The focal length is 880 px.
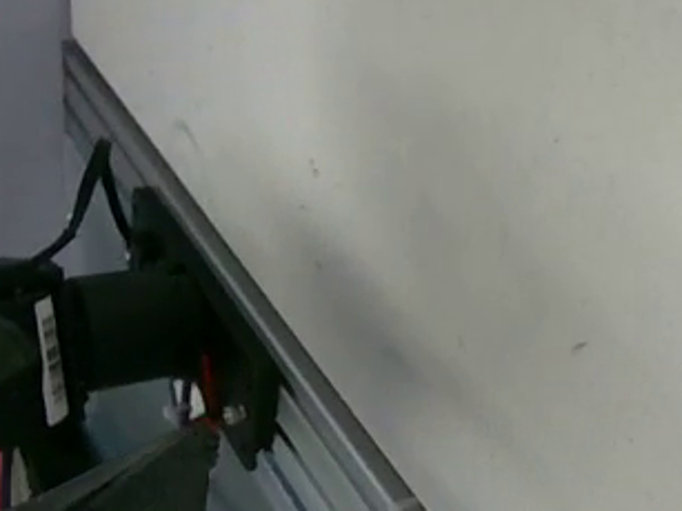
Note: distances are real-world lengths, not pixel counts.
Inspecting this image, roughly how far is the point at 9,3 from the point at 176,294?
1.040 feet

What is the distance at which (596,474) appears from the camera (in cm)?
23.6

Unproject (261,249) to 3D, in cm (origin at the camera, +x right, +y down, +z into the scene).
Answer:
(-3.8, -0.2, 43.8)

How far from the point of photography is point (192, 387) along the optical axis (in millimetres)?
527

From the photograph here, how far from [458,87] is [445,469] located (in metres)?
0.134

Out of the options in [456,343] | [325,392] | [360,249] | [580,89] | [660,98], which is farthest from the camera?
[325,392]

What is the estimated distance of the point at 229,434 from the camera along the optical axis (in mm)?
482

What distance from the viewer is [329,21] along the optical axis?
34.4 cm

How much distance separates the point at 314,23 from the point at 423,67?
8.0cm

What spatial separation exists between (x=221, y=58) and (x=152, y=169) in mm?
135

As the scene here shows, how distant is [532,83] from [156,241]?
1.131ft

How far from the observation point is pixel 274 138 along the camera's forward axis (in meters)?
0.405

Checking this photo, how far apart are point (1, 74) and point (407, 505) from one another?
51.3cm

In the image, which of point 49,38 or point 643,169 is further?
point 49,38

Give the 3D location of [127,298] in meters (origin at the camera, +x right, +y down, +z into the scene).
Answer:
(-0.109, 0.023, 0.476)

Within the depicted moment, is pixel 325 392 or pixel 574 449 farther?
pixel 325 392

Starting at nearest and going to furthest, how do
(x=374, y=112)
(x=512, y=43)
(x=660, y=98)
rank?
(x=660, y=98) → (x=512, y=43) → (x=374, y=112)

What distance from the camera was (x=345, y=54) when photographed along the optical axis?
0.336m

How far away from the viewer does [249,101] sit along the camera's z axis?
423mm

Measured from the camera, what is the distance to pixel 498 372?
0.272 meters

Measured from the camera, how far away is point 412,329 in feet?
1.042

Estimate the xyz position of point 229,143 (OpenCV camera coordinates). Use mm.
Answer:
(-53, -55, 454)

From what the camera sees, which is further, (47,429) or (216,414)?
(216,414)
